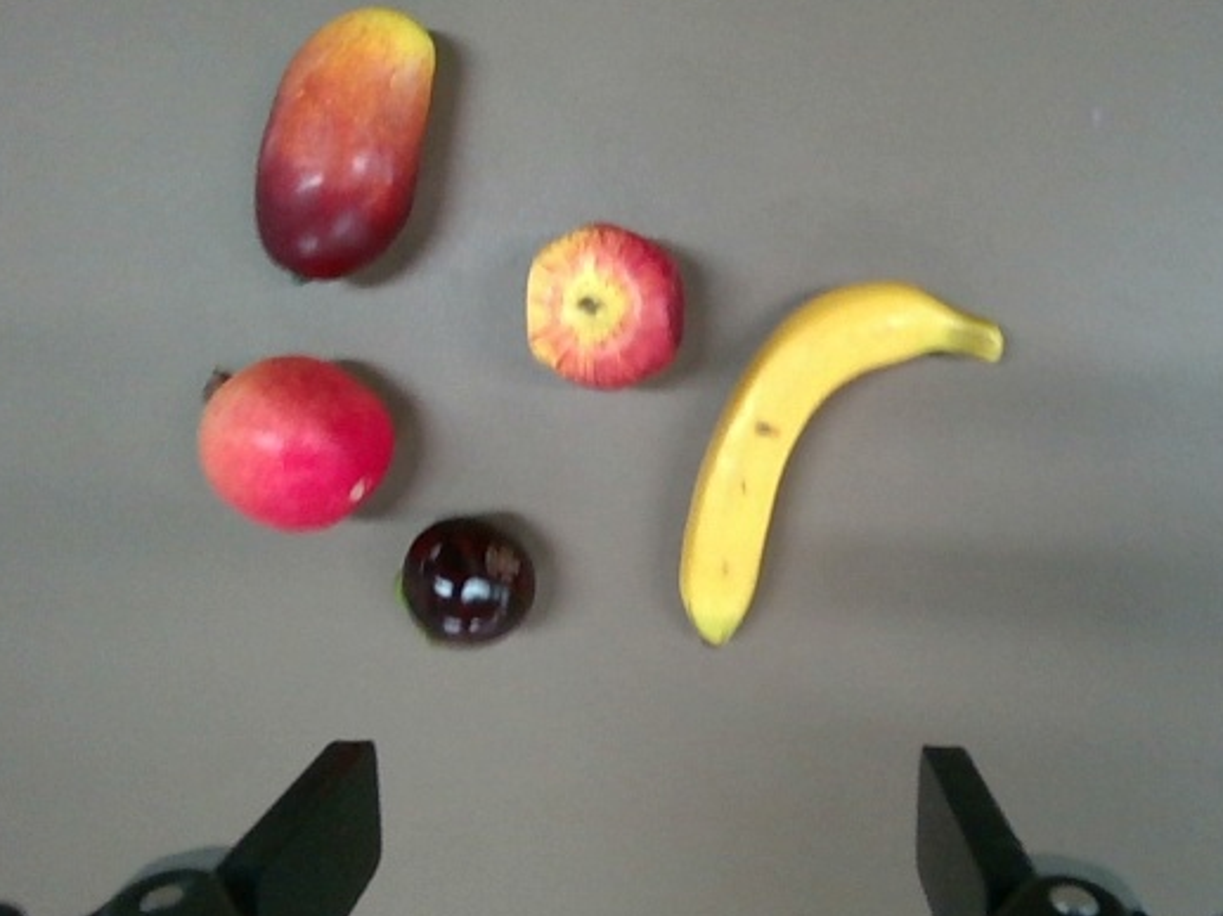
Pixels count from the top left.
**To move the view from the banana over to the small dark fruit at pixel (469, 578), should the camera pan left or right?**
Left.

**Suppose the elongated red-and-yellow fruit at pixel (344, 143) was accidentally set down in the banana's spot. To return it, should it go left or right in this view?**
Left.

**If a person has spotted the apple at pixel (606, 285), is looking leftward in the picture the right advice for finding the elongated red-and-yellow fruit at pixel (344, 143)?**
Yes.

